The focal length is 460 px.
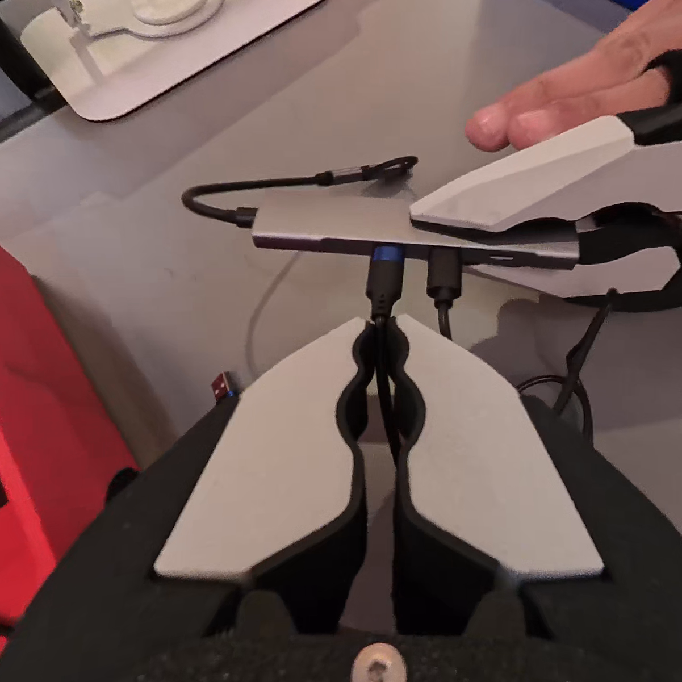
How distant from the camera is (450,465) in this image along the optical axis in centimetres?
7.6

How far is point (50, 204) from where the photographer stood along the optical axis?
32.7 centimetres

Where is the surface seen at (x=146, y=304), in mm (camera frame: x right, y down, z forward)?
(-109, -20, 276)

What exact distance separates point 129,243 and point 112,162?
0.076 metres

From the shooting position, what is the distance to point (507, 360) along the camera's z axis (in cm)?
21.9

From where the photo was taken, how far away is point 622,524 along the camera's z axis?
6.4 centimetres

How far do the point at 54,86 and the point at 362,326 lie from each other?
15.59 inches

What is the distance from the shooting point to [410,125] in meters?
0.301

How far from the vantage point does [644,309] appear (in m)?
0.175

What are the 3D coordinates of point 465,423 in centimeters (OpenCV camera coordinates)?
(2.4, 1.6, 8.5)

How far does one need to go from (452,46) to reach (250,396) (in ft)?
1.100

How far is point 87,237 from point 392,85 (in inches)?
8.82

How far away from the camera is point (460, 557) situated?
6.3 cm

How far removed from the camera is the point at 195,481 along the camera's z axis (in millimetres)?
78

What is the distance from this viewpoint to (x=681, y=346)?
8.06 inches

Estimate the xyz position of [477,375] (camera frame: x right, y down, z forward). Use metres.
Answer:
(0.031, 0.008, 0.098)
